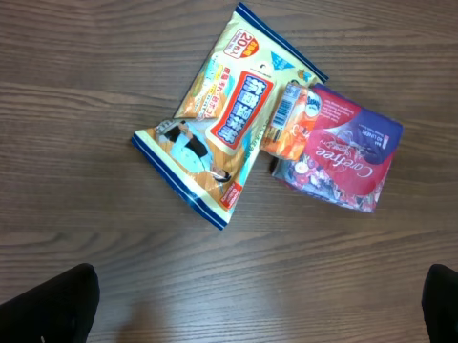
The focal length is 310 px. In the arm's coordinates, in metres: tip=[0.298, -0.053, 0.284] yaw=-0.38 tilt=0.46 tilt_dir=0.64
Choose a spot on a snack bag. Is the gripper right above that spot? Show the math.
Snack bag: at (201, 151)
Spot straight below the gripper: (196, 188)
Offset right in the picture ~ 0.006 m
Offset up in the picture ~ 0.039 m
Picture right, in the arm's axes = (cos(yaw), sin(yaw)) = (cos(-0.38), sin(-0.38)) = (0.929, -0.371)
Picture up, in the arm's axes = (-sin(yaw), cos(yaw)) = (0.371, 0.929)
Move = offset right * picture right + offset up * picture up = 0.006 * (0.929, -0.371) + 0.039 * (0.371, 0.929) = (0.020, 0.034) m
New position = tip + move = (0.298, -0.053) + (0.020, 0.034) = (0.318, -0.019) m
Length of the move = sqrt(0.020**2 + 0.034**2) = 0.039 m
Lined up (within 0.02 m)? 0.039 >= 0.02, so no
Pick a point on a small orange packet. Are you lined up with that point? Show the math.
Small orange packet: at (295, 117)
Spot straight below the gripper: (196, 188)
Offset right in the picture ~ 0.094 m
Offset up in the picture ~ 0.074 m
Picture right, in the arm's axes = (cos(yaw), sin(yaw)) = (cos(-0.38), sin(-0.38)) = (0.929, -0.371)
Picture up, in the arm's axes = (-sin(yaw), cos(yaw)) = (0.371, 0.929)
Move = offset right * picture right + offset up * picture up = 0.094 * (0.929, -0.371) + 0.074 * (0.371, 0.929) = (0.115, 0.034) m
New position = tip + move = (0.298, -0.053) + (0.115, 0.034) = (0.413, -0.019) m
Length of the move = sqrt(0.115**2 + 0.034**2) = 0.120 m
Lined up (within 0.02 m)? 0.120 >= 0.02, so no
